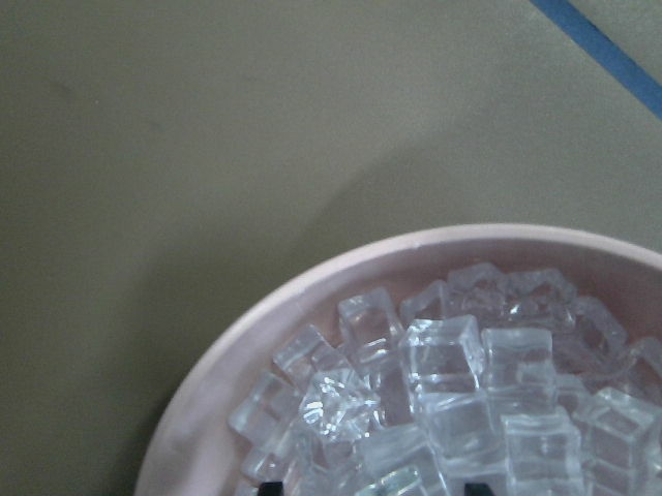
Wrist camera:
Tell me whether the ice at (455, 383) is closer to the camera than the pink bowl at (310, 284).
No.

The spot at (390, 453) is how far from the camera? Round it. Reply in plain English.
Close to 16 cm.

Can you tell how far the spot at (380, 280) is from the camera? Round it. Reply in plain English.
Looks like 18 cm.

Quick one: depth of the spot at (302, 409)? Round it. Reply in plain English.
I'd estimate 17 cm.

